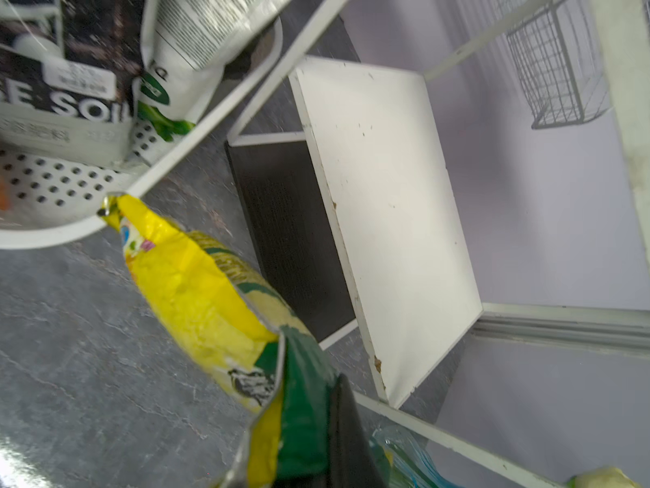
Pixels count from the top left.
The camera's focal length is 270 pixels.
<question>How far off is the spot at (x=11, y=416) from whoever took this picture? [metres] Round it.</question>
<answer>I'd say 0.22 metres.</answer>
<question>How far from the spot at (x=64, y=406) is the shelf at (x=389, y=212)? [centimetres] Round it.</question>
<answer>They're about 33 centimetres apart.</answer>
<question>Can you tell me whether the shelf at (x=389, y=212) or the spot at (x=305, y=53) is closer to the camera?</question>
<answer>The spot at (x=305, y=53).</answer>
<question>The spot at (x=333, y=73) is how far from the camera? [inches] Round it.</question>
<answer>Estimated at 9 inches.</answer>
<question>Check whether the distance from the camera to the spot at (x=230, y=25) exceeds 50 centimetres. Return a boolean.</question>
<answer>false</answer>
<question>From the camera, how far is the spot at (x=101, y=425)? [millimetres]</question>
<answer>Estimated at 255 millimetres.</answer>
